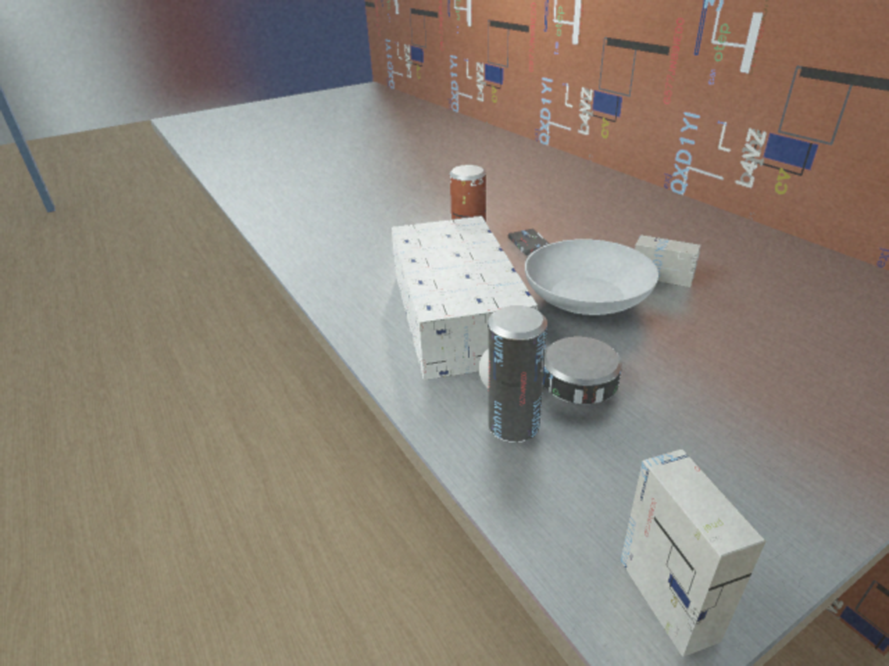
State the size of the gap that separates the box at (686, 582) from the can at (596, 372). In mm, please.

175 millimetres

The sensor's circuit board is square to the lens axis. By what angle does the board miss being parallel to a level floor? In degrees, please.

55°

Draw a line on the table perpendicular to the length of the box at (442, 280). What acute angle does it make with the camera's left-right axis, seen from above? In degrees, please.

9°

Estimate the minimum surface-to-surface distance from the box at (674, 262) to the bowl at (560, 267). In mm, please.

8 millimetres

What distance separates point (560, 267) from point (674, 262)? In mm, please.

154 millimetres

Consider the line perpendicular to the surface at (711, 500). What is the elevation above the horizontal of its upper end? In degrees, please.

90°

